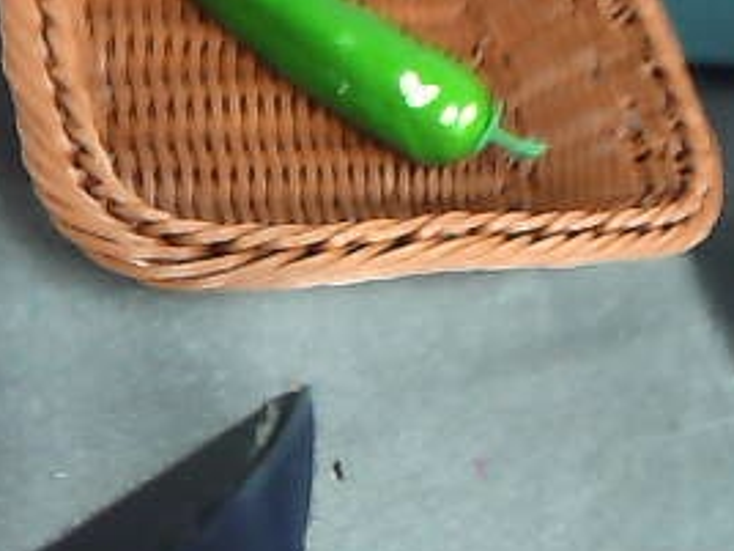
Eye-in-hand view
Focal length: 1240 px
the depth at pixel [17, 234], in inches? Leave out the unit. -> 12.9
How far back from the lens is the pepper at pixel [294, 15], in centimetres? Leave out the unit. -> 34.7
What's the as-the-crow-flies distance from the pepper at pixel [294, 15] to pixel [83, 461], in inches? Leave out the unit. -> 5.1
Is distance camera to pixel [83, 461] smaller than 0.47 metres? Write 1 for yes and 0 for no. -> 1
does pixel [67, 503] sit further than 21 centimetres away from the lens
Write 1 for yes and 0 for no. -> 1
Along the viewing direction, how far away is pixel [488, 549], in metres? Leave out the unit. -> 0.342
